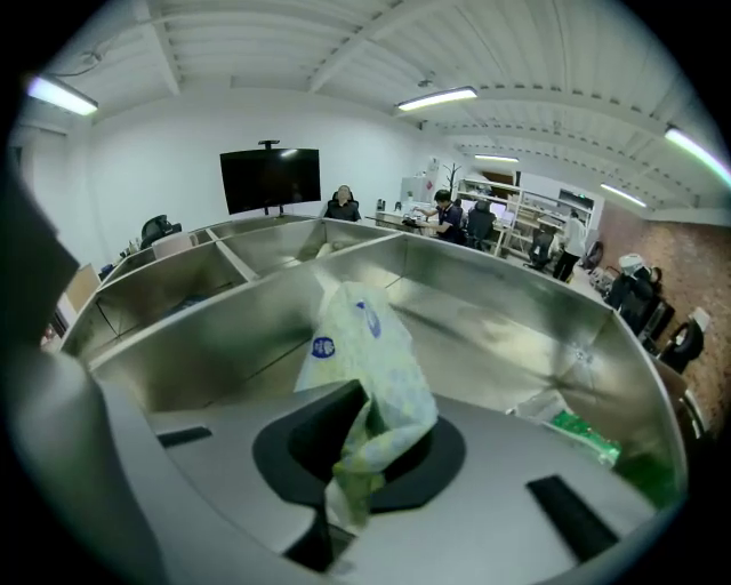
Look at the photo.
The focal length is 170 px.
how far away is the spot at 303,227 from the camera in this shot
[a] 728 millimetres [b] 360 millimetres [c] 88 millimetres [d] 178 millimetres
b
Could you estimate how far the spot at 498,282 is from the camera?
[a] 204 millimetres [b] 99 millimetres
a
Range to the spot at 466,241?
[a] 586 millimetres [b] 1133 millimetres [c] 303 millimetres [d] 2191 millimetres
d
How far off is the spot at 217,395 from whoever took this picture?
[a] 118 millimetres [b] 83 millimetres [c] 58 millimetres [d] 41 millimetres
a
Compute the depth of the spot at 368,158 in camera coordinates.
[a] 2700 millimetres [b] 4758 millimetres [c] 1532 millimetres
a
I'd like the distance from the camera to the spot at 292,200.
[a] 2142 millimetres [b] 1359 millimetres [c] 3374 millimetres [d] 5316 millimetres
a
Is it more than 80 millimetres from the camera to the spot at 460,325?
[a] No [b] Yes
b
